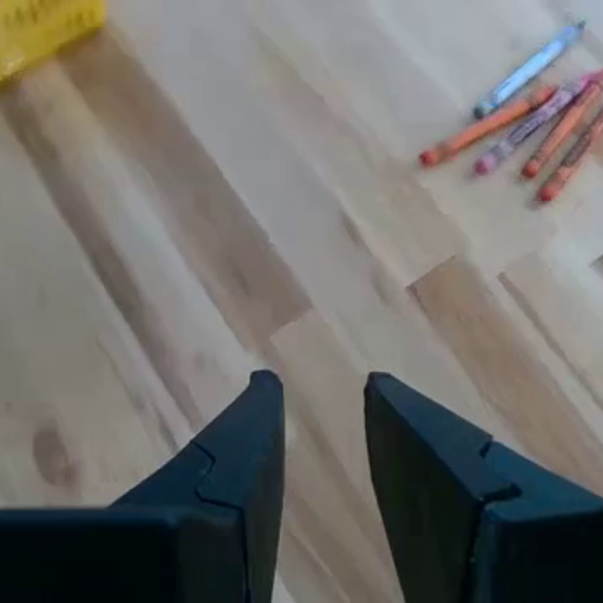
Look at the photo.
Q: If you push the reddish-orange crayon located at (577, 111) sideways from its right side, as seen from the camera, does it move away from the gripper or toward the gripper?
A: toward the gripper
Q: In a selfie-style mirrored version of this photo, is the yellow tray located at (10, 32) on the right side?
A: yes
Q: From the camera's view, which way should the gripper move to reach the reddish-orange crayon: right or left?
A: right
